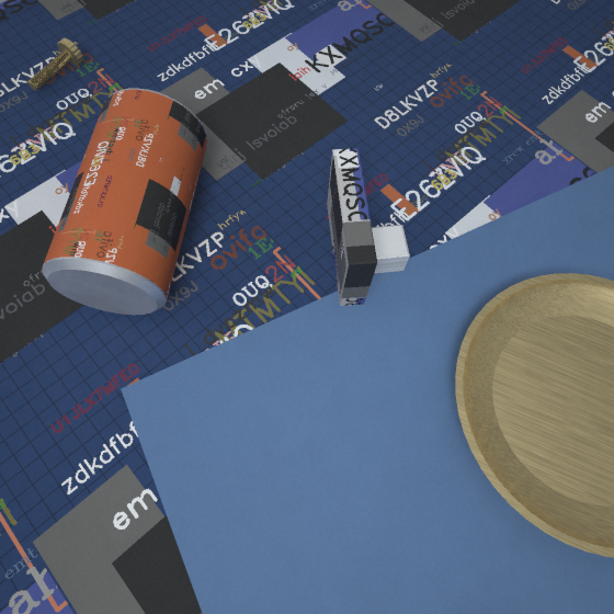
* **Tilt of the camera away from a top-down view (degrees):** 23
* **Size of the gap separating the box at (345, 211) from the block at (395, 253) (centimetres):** 0.5
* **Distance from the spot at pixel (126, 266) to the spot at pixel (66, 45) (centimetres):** 22.6
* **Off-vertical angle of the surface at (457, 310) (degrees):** 90
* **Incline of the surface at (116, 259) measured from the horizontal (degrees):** 27
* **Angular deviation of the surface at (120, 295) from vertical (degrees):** 0
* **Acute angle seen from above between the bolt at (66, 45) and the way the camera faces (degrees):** 29
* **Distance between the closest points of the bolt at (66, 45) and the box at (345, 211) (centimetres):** 22.3
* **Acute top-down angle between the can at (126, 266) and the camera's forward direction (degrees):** 4
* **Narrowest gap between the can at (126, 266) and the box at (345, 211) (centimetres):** 8.2
